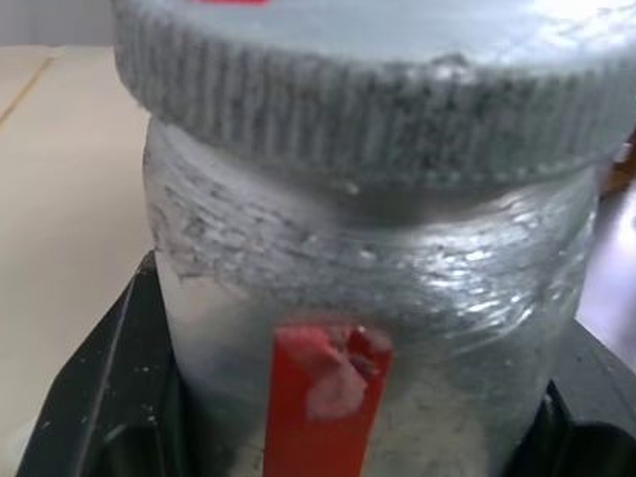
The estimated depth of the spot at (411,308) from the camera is 5.4 cm.
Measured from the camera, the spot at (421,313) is 5.4 cm away.
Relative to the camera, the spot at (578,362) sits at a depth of 6.9 cm.
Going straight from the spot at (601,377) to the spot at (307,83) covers 4.5 cm.
